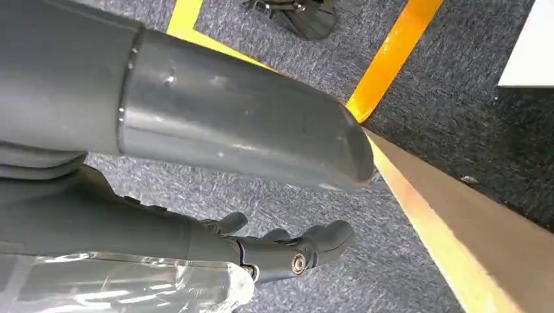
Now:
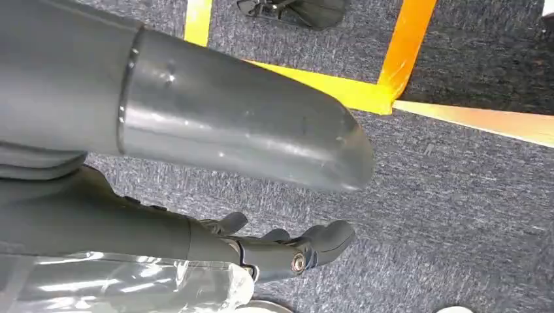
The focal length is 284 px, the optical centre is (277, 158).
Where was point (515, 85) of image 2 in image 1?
[462, 138]
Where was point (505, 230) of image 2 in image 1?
[422, 262]
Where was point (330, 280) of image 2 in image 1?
hidden
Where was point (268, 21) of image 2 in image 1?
[260, 17]
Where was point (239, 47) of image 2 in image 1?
[226, 34]
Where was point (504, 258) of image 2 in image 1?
[415, 285]
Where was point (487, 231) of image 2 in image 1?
[407, 259]
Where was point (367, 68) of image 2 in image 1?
[340, 88]
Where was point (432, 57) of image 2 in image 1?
[400, 94]
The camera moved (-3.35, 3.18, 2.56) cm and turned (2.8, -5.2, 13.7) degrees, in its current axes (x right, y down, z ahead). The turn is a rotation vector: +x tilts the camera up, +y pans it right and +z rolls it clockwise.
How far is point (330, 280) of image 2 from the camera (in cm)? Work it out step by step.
In image 1: hidden, so can't triangulate
Depth by eye ≈ 78.2 cm
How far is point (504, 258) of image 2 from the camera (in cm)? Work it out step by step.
In image 1: (415, 285)
Lens distortion: small
Without the rotation = (415, 285) rotated by (-2.8, 5.2, -13.7) degrees = (482, 267)
Disparity in x = 482 - 504 = -22 px
Pixels from centre = 482 - 277 = 205 px
Depth = (focal length * move right - pixels from centre * move ahead) / disparity = (284 * (-3.35) - 205 * 2.56) / (-22) = (-951.4 - 524.8) / (-22) = -1476.2 / (-22) = 67.1 cm
